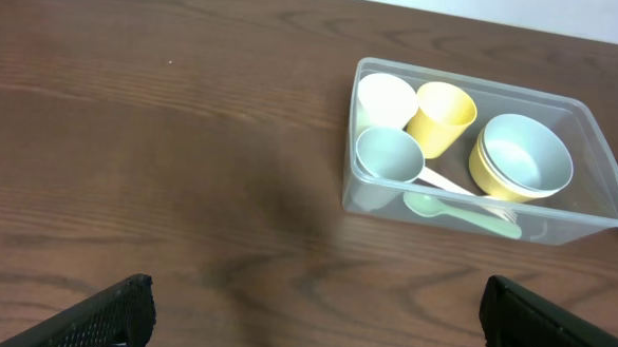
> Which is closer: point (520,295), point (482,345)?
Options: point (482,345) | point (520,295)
point (520,295)
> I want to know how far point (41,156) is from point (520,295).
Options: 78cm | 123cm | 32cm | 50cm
50cm
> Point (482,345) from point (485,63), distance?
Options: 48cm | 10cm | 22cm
48cm
